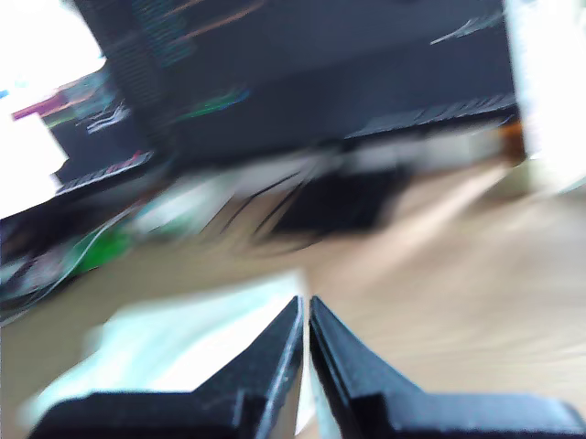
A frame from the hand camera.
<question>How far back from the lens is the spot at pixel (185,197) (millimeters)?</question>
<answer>Roughly 718 millimeters.</answer>
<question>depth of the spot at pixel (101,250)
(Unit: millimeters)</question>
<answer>Its depth is about 741 millimeters.</answer>
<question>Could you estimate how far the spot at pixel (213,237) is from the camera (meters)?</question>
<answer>Approximately 0.657 meters.</answer>
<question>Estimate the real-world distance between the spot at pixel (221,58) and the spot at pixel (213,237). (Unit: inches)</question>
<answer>Roughly 10.5 inches.</answer>
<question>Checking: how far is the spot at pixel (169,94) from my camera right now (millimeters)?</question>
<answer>599 millimeters.</answer>
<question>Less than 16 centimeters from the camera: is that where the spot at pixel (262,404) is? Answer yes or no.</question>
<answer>Yes</answer>
